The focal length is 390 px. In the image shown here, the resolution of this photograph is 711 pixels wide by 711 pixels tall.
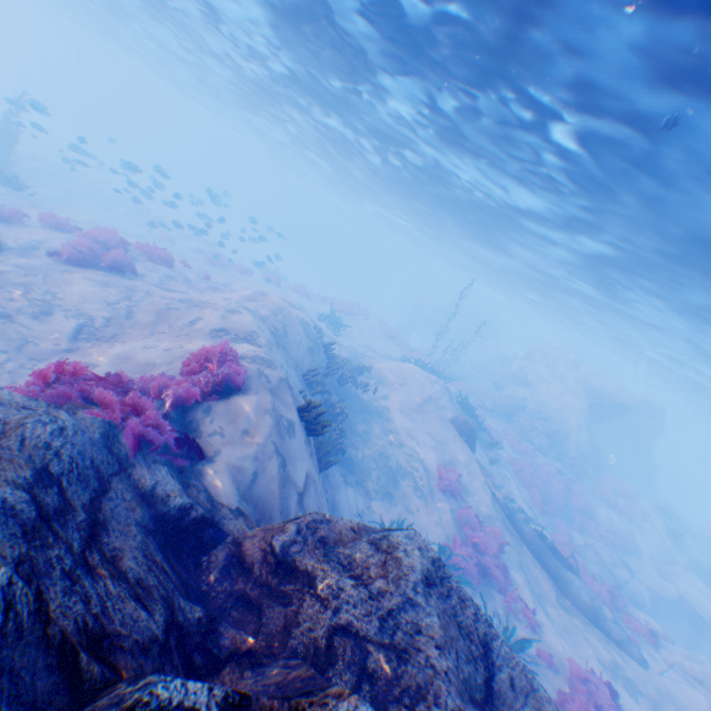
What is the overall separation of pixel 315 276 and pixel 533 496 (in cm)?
5524

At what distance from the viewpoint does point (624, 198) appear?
1321cm

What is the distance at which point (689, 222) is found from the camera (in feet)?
40.9

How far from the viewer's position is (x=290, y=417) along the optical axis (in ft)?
26.3

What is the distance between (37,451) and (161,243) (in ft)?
92.2

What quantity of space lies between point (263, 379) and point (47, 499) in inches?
191

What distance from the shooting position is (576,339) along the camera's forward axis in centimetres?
5375

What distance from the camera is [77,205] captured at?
30.3 m

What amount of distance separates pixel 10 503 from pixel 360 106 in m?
20.8

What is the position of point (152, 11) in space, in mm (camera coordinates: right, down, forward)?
(-12792, -21610, 23240)

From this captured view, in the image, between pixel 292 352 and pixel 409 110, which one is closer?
pixel 292 352

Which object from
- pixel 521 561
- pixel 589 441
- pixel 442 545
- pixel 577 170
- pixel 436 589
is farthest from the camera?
pixel 589 441

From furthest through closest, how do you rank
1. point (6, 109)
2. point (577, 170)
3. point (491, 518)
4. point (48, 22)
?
1. point (48, 22)
2. point (6, 109)
3. point (491, 518)
4. point (577, 170)

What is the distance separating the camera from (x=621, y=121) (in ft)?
32.3

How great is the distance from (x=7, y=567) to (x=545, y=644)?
46.4 ft

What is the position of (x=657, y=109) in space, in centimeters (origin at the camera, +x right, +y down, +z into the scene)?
(680, -557, 885)

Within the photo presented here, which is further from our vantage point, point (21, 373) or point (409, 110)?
point (409, 110)

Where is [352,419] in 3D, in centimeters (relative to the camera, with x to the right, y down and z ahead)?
(-16, 260, 1621)

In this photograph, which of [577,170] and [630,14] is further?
[577,170]

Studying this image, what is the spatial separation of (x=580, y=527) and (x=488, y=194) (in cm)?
1972

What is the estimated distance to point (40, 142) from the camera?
119 ft

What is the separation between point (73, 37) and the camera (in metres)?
59.7

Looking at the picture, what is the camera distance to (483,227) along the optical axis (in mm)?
27006
